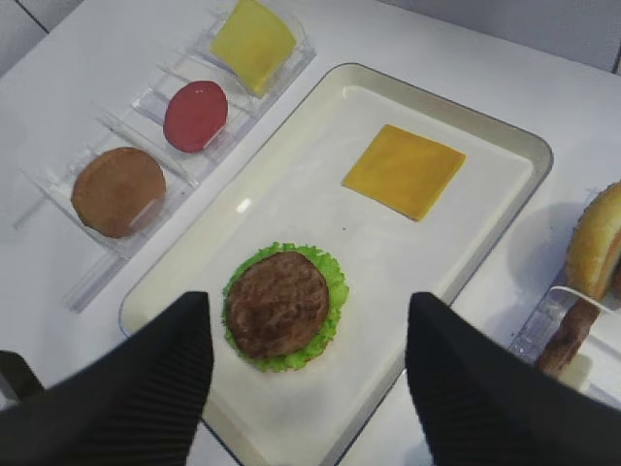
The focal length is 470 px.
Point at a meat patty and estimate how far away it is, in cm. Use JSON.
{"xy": [278, 301], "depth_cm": 39.9}
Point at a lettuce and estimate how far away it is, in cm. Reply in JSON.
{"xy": [294, 361], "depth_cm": 38.8}
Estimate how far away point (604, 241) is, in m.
0.30
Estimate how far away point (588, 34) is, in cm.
44.5
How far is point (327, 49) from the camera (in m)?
0.59
